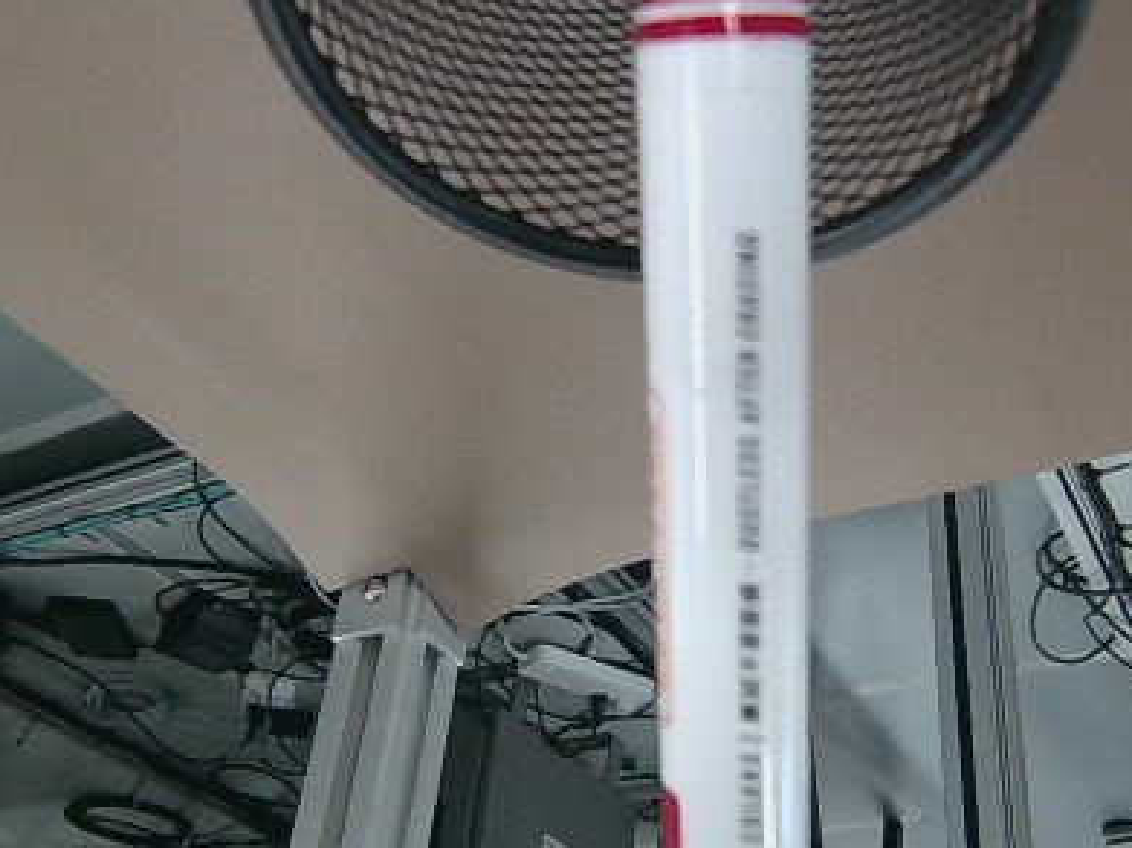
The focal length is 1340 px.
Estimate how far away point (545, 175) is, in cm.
18.0
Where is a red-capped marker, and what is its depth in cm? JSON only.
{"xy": [722, 15], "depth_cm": 10.4}
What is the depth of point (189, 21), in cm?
27.7
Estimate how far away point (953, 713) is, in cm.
101.7
